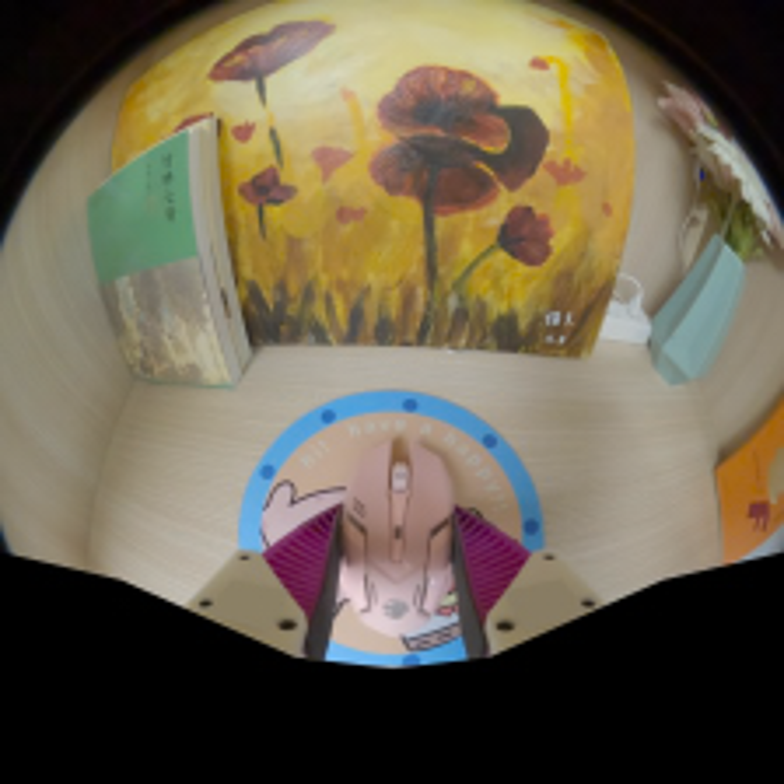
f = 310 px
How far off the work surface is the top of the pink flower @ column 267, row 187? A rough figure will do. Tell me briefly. The top of the pink flower @ column 267, row 187 is 0.16 meters above the work surface.
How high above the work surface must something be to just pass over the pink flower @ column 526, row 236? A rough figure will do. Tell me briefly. The top of the pink flower @ column 526, row 236 is 0.14 meters above the work surface.
